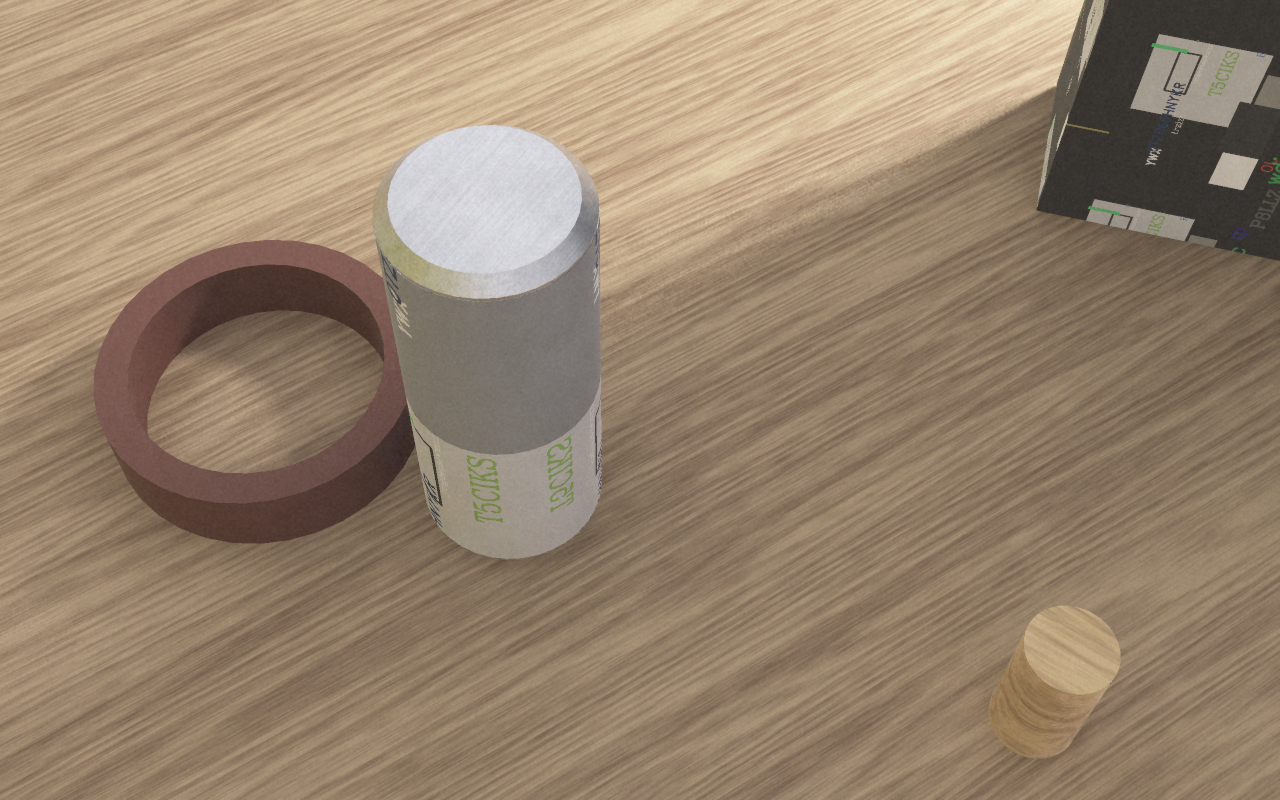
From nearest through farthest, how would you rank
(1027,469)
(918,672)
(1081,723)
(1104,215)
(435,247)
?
(435,247) → (1081,723) → (918,672) → (1027,469) → (1104,215)

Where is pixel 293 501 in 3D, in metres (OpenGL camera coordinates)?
(-0.099, -0.029, -0.449)

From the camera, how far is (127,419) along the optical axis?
0.459 meters

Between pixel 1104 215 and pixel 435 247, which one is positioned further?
pixel 1104 215

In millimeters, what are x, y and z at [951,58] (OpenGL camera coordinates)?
(115, 126, -580)

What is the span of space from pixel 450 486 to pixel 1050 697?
0.168 m

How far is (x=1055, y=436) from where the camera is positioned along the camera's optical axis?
49.0cm

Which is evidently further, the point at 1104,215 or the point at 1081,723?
the point at 1104,215

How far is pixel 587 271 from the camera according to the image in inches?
14.54

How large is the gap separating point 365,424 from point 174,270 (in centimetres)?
8.6

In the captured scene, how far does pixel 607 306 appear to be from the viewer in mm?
515

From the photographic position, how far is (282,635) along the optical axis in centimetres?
44.9

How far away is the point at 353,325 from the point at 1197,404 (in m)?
0.270

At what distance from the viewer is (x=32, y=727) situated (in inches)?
17.02

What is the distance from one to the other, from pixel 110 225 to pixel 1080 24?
1.099 ft

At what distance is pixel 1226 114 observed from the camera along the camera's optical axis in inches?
19.06

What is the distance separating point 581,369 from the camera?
1.304 feet
